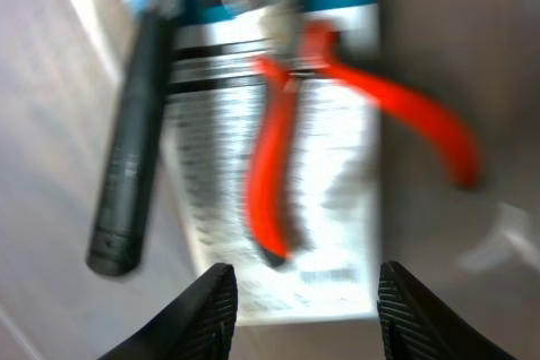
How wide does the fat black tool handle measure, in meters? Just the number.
0.015

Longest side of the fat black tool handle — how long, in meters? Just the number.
0.087

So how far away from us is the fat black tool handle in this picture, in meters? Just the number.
0.121

